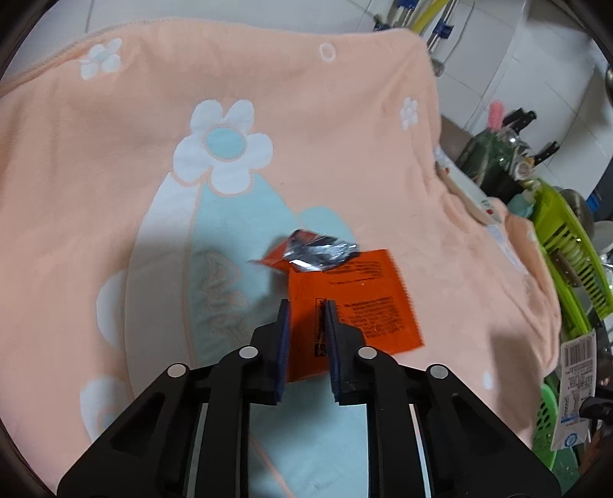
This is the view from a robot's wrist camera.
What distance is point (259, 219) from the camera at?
Around 19 centimetres.

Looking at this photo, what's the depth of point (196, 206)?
Around 17 centimetres.

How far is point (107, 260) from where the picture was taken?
Around 12 centimetres.

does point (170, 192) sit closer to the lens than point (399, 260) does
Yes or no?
Yes.

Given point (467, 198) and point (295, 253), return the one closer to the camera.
Point (295, 253).

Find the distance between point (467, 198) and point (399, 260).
Around 25 centimetres.

